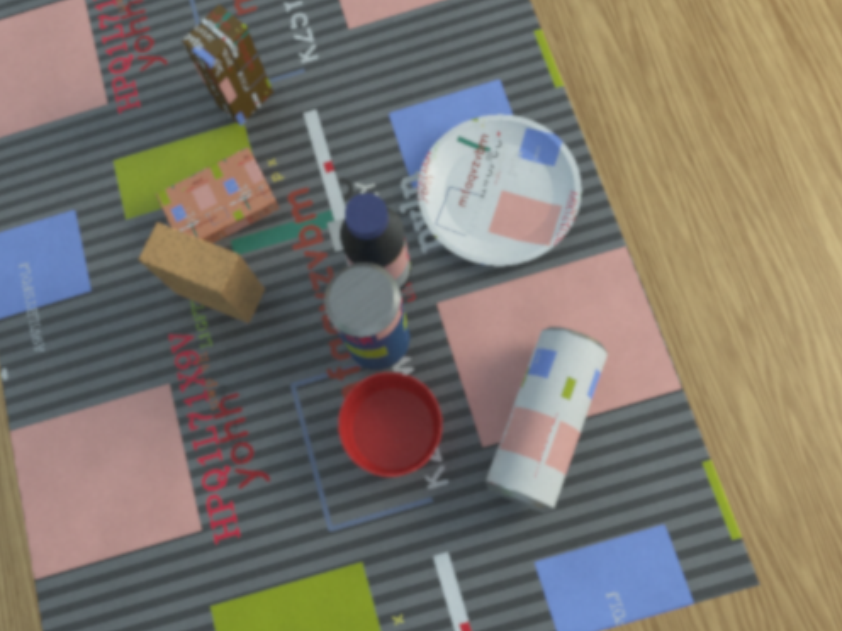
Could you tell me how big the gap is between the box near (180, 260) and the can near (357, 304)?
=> About 80 mm
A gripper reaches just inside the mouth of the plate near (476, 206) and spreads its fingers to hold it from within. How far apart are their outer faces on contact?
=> About 126 mm
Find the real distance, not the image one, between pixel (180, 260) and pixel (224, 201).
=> About 110 mm
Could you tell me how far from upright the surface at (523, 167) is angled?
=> About 90°
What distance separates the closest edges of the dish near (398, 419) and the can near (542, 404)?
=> About 43 mm
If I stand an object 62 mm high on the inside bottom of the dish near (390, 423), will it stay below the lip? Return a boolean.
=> False
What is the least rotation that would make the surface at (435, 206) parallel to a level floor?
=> About 27°
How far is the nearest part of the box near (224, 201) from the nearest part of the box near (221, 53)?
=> About 32 mm
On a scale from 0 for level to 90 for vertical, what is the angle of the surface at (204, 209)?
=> About 0°
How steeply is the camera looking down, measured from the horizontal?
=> About 76°
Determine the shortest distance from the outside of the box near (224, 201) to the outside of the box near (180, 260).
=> About 5 mm
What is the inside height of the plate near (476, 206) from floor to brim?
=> About 9 mm
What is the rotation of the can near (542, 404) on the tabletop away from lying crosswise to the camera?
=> About 69°
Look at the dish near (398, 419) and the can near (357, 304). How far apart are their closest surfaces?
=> About 9 mm
